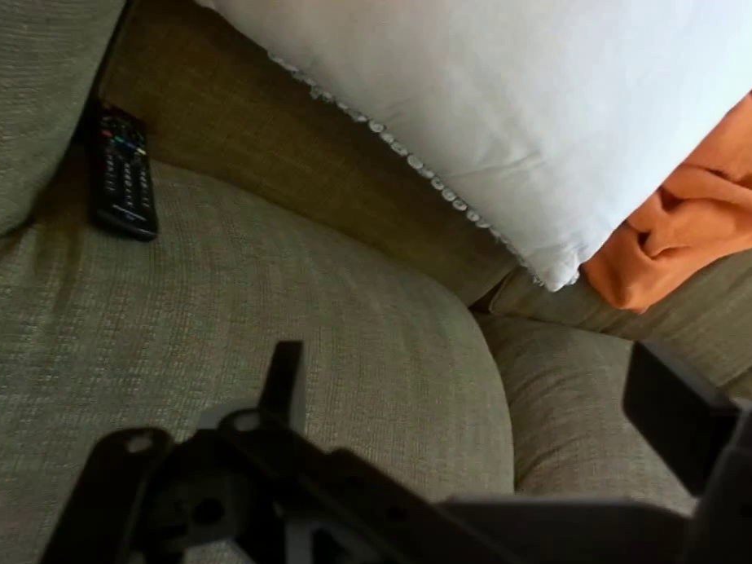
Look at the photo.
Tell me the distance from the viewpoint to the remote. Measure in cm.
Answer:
47.2 cm
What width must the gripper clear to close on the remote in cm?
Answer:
4.9 cm
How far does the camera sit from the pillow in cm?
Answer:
48.4 cm
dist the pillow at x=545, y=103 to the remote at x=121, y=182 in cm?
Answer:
34.5 cm
